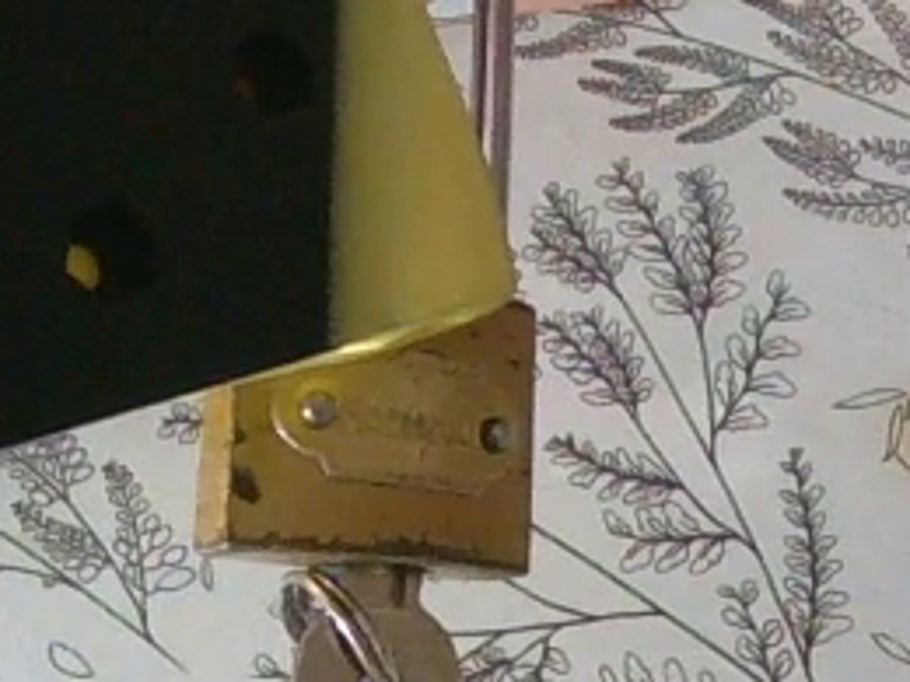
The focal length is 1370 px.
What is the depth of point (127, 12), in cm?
7.7
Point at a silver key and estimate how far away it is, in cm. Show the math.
Position in the image: (372, 666)
Edge pixels: (296, 672), (452, 649)
Apparent size = √((452 − 296)² + (672 − 649)²) = 158 px
Physical size ≈ 1.3 cm
Depth = focal length × physical size / apparent size = 1370 × 1.3 / 158 = 11.3 cm
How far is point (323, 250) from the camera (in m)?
0.089
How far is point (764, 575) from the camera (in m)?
0.175
